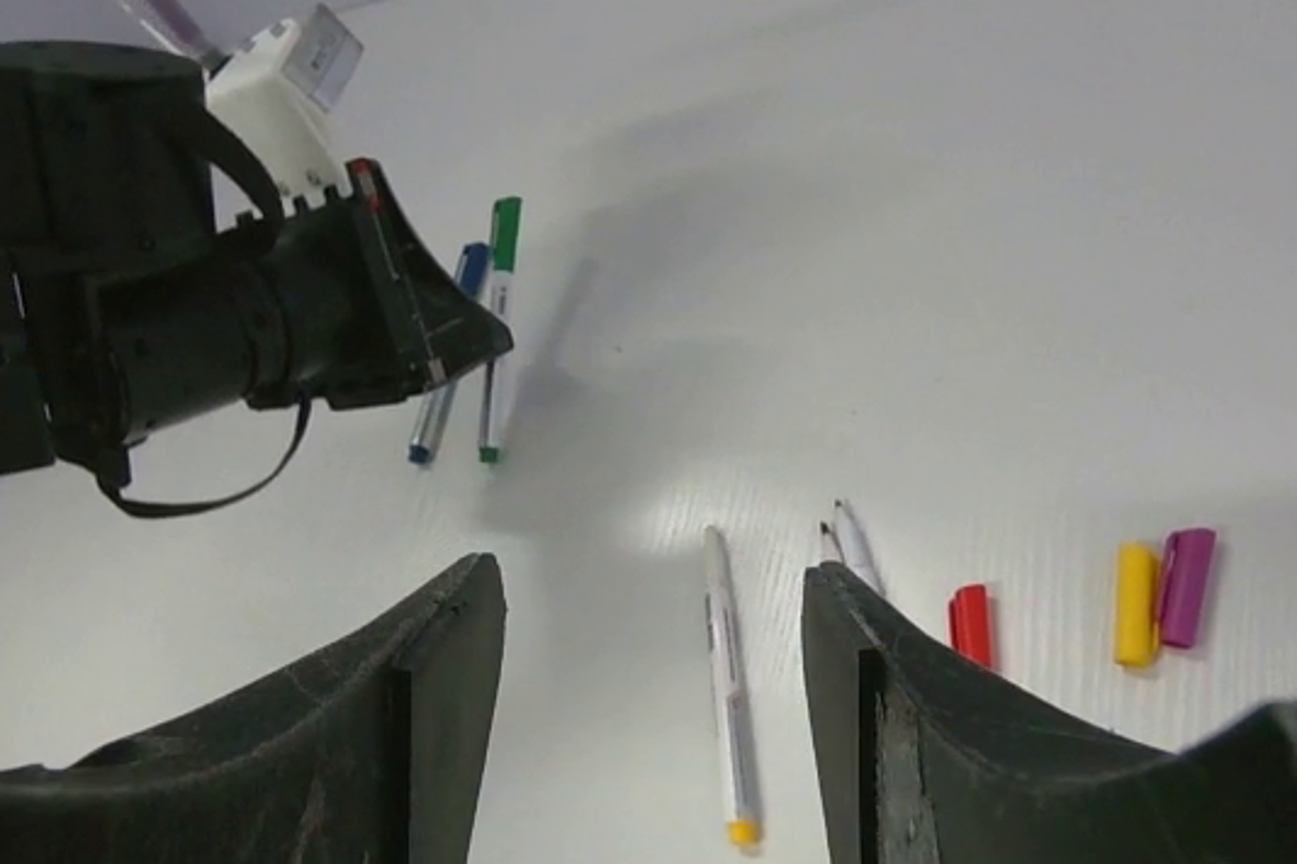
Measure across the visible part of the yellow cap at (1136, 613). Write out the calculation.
True size ≈ 4.2 cm
Endpoints: (1136, 543), (1136, 665)
Size in the image = 665 - 543 = 122 px
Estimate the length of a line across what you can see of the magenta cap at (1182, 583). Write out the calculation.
True size ≈ 4.1 cm
Endpoints: (1171, 647), (1192, 529)
Size in the image = sqrt((1192 - 1171)^2 + (647 - 529)^2) = 120 px
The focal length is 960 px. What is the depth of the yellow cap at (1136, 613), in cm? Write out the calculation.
Depth = focal length * true size / size in the image = 960 * 4.2 / 122 = 33.0 cm
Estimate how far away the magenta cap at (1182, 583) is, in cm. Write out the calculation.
Depth = focal length * true size / size in the image = 960 * 4.1 / 120 = 32.8 cm
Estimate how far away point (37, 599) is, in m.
0.599
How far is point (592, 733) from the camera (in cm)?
39.4
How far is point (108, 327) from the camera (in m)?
0.299
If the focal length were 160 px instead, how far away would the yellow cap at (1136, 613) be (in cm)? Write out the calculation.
Depth = focal length * true size / size in the image = 160 * 4.2 / 122 = 5.5 cm
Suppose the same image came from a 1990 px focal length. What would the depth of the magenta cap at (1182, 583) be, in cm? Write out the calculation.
Depth = focal length * true size / size in the image = 1990 * 4.1 / 120 = 68.0 cm
